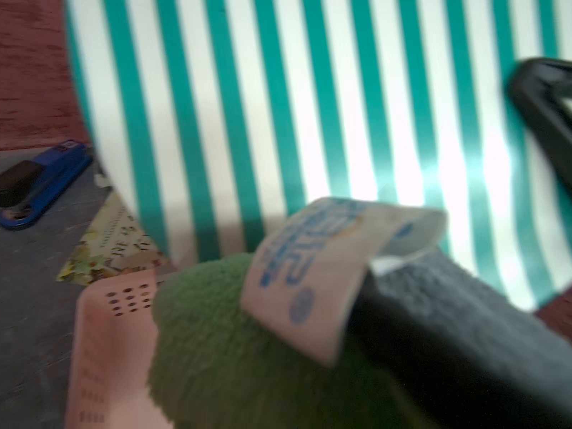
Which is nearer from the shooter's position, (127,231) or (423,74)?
(423,74)

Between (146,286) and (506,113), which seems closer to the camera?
(506,113)

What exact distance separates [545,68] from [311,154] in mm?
108

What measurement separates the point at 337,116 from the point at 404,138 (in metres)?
0.033

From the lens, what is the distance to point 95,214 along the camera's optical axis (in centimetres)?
36.3

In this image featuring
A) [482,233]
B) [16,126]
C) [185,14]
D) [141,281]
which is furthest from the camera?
[16,126]

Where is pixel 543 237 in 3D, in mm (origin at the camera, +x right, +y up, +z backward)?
(132, -11, -124)

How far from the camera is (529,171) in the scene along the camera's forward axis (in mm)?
119

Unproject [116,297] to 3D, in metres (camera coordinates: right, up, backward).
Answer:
(-0.179, -0.082, -0.252)

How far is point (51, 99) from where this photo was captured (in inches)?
15.14

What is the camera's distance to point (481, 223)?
120 millimetres

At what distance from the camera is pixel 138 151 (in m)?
0.099

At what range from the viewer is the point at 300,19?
10.0 centimetres

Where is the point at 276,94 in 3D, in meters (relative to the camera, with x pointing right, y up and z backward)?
(-0.004, 0.049, -0.105)

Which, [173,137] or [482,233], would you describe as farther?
[482,233]

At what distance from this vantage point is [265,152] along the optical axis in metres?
0.106

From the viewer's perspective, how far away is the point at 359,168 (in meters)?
0.111

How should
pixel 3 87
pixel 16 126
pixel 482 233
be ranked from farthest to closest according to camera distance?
pixel 16 126, pixel 3 87, pixel 482 233

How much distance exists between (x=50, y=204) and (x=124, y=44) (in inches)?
14.88

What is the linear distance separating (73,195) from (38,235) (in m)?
0.074

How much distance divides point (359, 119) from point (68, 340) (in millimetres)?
362

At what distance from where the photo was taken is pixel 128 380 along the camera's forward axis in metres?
0.260

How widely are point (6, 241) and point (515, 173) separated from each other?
20.03 inches
